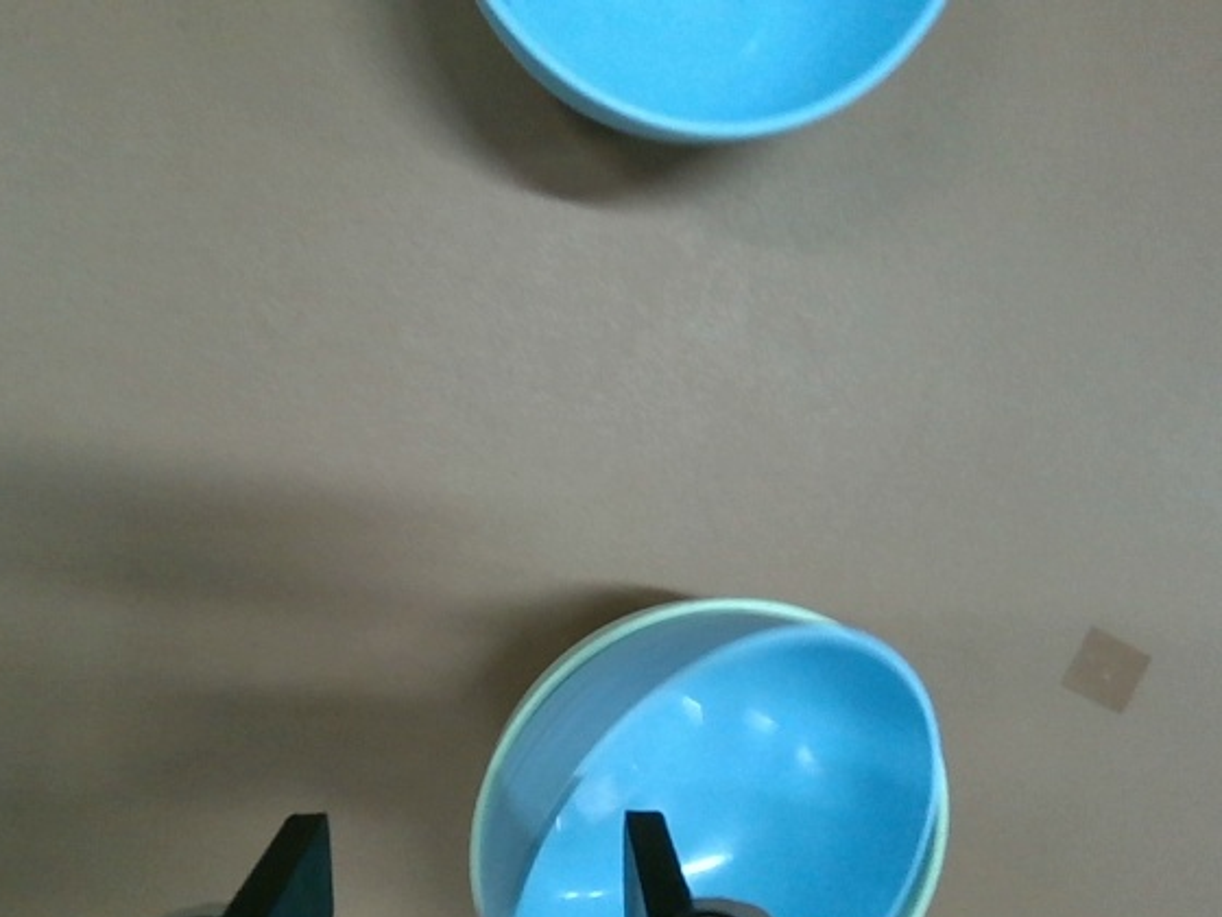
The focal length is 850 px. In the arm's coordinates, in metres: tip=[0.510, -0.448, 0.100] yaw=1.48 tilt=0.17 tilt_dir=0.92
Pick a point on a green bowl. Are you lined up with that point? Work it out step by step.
Green bowl: pixel (520, 769)
Going straight down, the gripper lands at: (450, 672)
Offset right in the image: about 0.013 m
Offset up in the image: about -0.003 m
Image right, in the arm's axes = (cos(yaw), sin(yaw)) = (cos(1.48), sin(1.48)) = (0.091, 0.996)
Image up, in the arm's axes = (-sin(yaw), cos(yaw)) = (-0.996, 0.091)
Move = offset right * image right + offset up * image up = 0.013 * (0.091, 0.996) + (-0.003) * (-0.996, 0.091) = (0.004, 0.013) m
Target = tip + move = (0.510, -0.448) + (0.004, 0.013) = (0.514, -0.435) m
Distance to move = sqrt(0.004^2 + 0.013^2) = 0.014 m
Lined up (within 0.02 m)? 0.014 < 0.02, so yes
